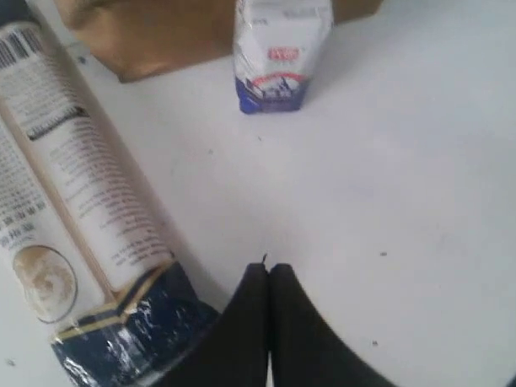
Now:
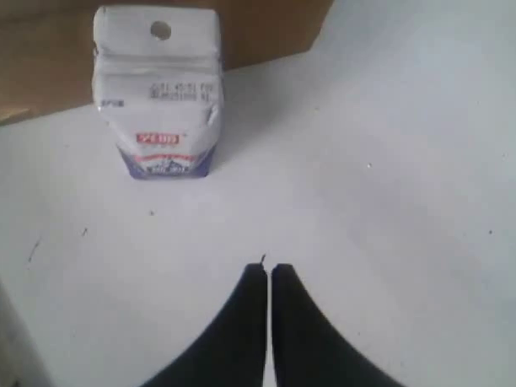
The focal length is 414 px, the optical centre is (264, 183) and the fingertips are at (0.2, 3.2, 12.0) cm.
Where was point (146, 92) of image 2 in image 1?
[281, 11]
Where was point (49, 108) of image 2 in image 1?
[181, 61]
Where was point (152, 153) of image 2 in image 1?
[273, 71]
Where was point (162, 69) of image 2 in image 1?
out of view
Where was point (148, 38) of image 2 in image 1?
out of view
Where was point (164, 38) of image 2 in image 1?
out of view
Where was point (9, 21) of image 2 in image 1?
out of view
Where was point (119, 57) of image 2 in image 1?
out of view
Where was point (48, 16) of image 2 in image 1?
out of view
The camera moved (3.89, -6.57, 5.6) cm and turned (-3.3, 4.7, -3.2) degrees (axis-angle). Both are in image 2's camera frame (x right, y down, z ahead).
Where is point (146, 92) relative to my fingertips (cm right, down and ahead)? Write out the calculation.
In image 1: (281, 11)
Lens distortion: small
Without the rotation = (281, 11) rotated by (3.3, -4.7, 3.2) degrees = (258, -17)
Shift in x = 258 - 146 = 112 px
Pixels from centre = 258 - 264 = -6 px
Depth = (focal length · move right - pixels from centre · move ahead) / shift = (414 · 3.89 - (-6) · 5.6) / 112 = (1610.46 - (-33.6)) / 112 = 1644.06 / 112 = 14.7 cm
Right of the camera = (x - centre x) · depth / focal length = (146 - 264) · 14.7 / 414 = -4.2 cm
Down from the camera = (y - centre y) · depth / focal length = (92 - 183) · 14.7 / 414 = -3.2 cm
Offset = (right, down, depth) - fingertips = (-4.2, -3.2, 14.7) - (0.2, 3.2, 12.0) = (-4.4, -6.4, 2.7) cm
Between the fingers? no
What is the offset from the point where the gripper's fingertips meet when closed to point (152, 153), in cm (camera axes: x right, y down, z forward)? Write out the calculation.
In image 1: (273, 71)
Lens distortion: small
Without the rotation = (273, 71) rotated by (3.3, -4.7, 3.2) degrees = (246, 45)
Shift in y = 45 - 153 = -108 px
Pixels from centre = 45 - 183 = -138 px
Depth = (focal length · move down - pixels from centre · move ahead) / shift = (414 · (-6.57) - (-138) · 5.6) / (-108) = (-2719.98 - (-772.8)) / (-108) = -1947.18 / (-108) = 18.0 cm
Right of the camera = (x - centre x) · depth / focal length = (152 - 264) · 18.0 / 414 = -4.9 cm
Down from the camera = (y - centre y) · depth / focal length = (153 - 183) · 18.0 / 414 = -1.3 cm
Offset = (right, down, depth) - fingertips = (-4.9, -1.3, 18.0) - (0.2, 3.2, 12.0) = (-5.1, -4.5, 6.0) cm
Between the fingers? no
